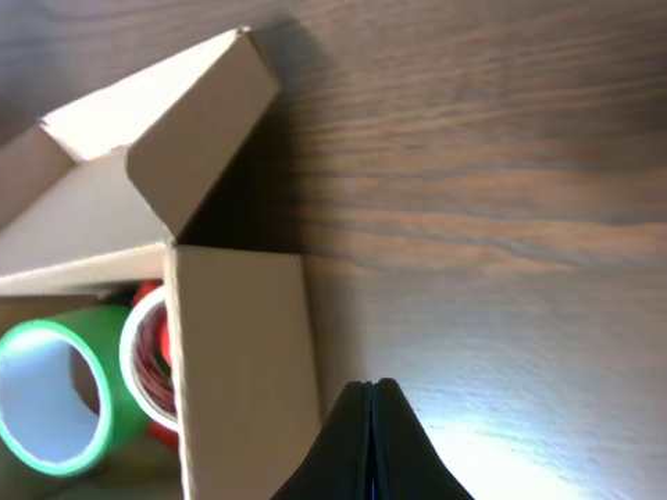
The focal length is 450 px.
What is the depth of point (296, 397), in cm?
24.9
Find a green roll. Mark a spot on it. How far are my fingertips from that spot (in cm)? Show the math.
Where the fingertips would meet: at (372, 413), depth ≈ 9.5 cm
Green roll: at (59, 435), depth ≈ 27.4 cm
Forward = object depth - fingertip depth = 27.4 - 9.5 = 17.9 cm
Right of the fingertips ≈ -19.3 cm
Down from the fingertips ≈ 8.0 cm
Total distance = √(forward² + right² + down²) = √(17.9² + (-19.3)² + 8.0²) = 27.5 cm
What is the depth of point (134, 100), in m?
0.308
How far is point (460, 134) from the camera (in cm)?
24.0
